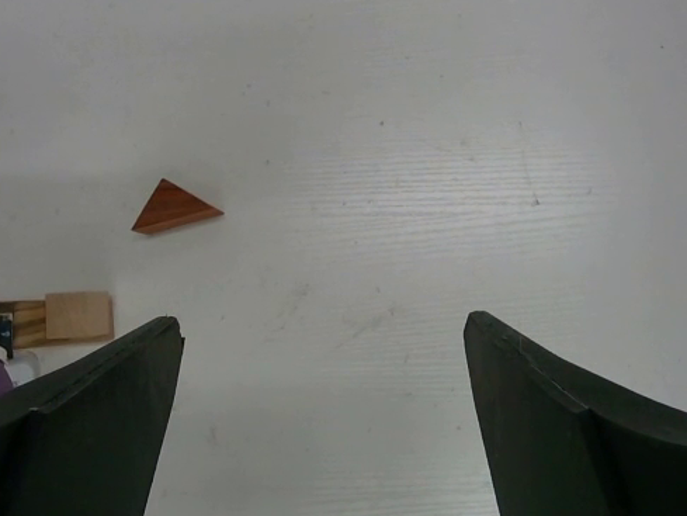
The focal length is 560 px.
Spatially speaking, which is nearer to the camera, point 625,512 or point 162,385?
point 625,512

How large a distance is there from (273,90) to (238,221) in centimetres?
9.9

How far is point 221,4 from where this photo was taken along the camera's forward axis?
41.0 cm

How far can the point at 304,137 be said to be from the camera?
40.2 cm

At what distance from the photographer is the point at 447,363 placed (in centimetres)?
39.0

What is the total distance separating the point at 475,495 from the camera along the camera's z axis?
0.384 metres

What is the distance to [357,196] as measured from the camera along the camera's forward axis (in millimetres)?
398

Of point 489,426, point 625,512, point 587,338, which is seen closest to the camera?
point 625,512

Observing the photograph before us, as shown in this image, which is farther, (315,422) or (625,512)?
(315,422)

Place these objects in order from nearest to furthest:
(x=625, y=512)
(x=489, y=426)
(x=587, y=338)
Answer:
(x=625, y=512) → (x=489, y=426) → (x=587, y=338)

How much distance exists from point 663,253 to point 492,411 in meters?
0.329

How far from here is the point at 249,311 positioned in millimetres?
397

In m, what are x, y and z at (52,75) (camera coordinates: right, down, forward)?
(-0.218, -0.137, 0.411)

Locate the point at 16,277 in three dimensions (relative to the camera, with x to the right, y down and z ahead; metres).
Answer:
(-0.241, 0.014, 0.404)

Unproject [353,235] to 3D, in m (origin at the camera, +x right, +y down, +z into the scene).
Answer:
(0.007, -0.016, 0.397)

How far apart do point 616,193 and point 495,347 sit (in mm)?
322

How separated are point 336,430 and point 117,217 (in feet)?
0.724

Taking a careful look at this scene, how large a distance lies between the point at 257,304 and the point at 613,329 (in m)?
0.250

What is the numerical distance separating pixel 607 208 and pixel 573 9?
0.148m

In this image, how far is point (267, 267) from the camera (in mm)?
398

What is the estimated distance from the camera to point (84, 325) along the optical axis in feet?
1.221

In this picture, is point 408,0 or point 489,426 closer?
point 489,426

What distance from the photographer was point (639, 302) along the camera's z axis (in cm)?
38.7
